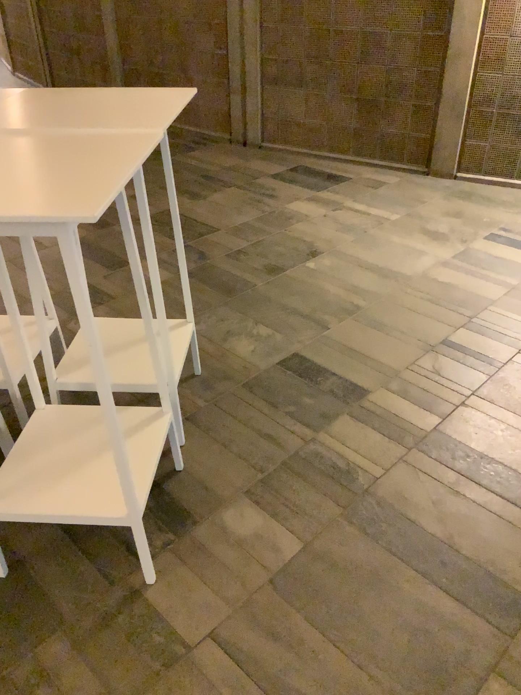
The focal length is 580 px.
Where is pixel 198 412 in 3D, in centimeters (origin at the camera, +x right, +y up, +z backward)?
(-25, -30, -239)

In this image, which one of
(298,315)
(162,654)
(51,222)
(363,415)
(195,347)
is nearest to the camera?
(51,222)

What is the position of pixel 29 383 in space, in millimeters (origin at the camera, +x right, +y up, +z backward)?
(-808, -151, -2029)

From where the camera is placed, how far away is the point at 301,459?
84.8 inches

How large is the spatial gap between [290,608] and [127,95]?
5.56 feet

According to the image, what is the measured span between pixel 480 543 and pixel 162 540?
3.31ft

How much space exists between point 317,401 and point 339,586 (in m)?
0.87

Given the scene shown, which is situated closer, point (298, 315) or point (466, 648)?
point (466, 648)

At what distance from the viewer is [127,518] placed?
1.61 meters

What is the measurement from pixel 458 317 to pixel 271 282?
1.05m

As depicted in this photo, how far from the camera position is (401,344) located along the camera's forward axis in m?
2.79

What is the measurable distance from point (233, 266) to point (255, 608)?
225 centimetres

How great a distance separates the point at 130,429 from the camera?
6.10 feet

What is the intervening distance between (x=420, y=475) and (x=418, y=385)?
54cm

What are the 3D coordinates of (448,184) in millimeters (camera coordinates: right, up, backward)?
(1531, 1263, -4684)

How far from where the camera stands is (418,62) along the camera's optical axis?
450cm

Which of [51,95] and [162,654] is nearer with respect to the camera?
[162,654]

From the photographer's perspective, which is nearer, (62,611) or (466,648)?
(466,648)

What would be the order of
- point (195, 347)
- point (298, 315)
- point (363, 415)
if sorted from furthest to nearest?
point (298, 315) > point (195, 347) > point (363, 415)

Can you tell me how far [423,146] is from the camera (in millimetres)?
4785

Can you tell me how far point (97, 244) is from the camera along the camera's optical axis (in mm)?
3818

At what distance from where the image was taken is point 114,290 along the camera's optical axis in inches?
127

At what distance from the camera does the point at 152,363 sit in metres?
1.80
